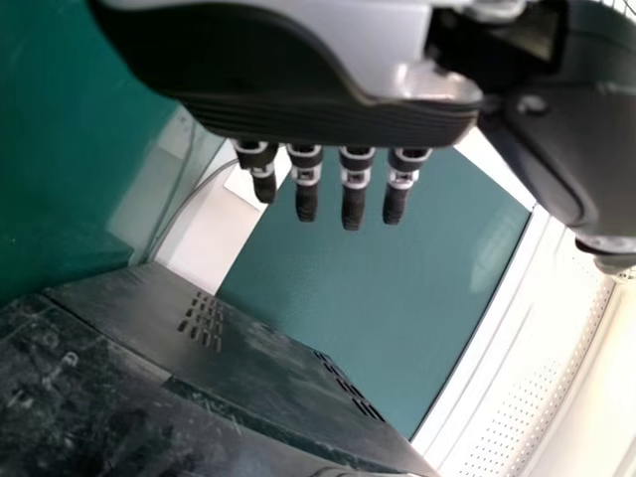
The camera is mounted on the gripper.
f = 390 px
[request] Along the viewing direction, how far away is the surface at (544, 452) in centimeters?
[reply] around 60.7 cm
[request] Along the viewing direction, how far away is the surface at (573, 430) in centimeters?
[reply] around 59.2 cm
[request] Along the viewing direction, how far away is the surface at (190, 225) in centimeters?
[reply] around 44.6 cm
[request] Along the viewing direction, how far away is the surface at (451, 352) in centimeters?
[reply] around 57.3 cm
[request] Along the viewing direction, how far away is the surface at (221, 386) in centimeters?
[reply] around 16.5 cm
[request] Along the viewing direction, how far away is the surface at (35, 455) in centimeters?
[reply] around 7.1 cm
